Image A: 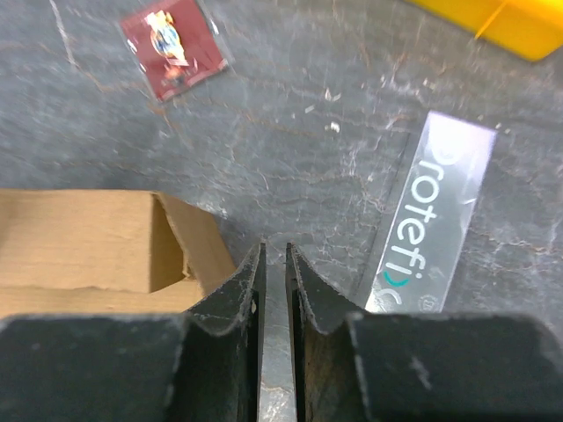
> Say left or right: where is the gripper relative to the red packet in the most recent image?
right
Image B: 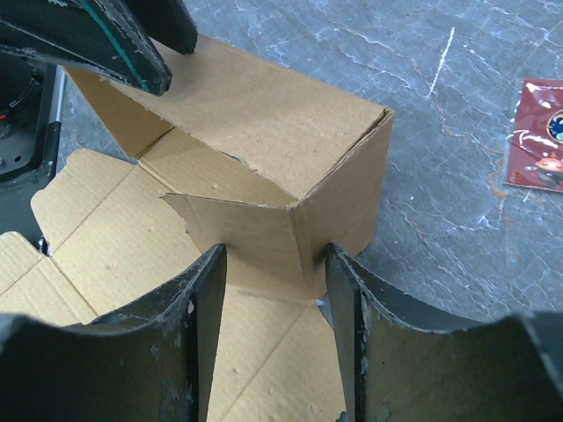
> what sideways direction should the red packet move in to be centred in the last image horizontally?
left
